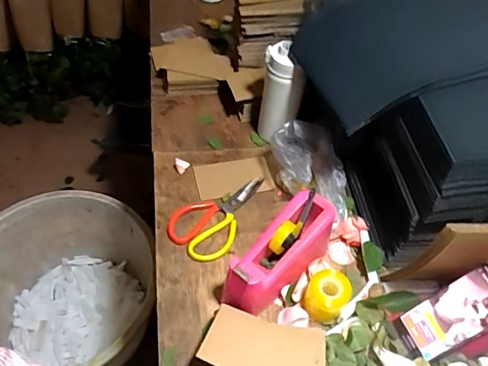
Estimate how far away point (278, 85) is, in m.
0.766
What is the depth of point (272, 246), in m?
0.619
